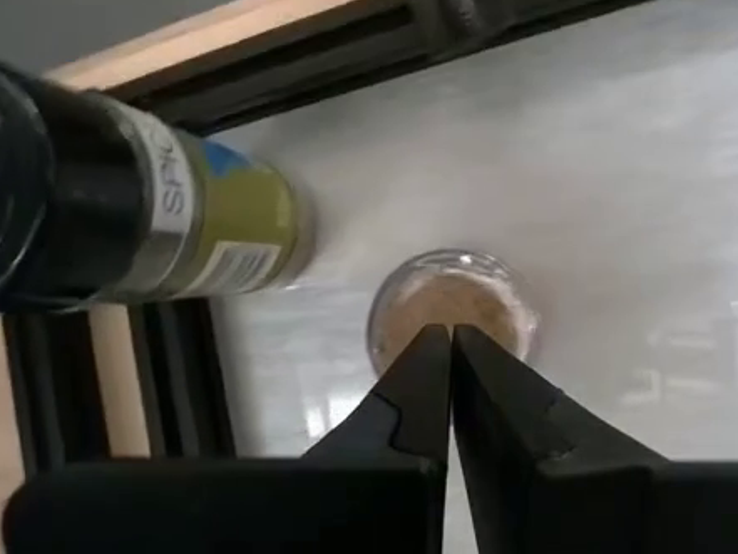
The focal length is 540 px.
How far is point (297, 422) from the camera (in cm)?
18.6
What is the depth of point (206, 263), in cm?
13.4
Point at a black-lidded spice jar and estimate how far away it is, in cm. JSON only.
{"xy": [67, 203], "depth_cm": 9.4}
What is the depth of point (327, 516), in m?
0.03
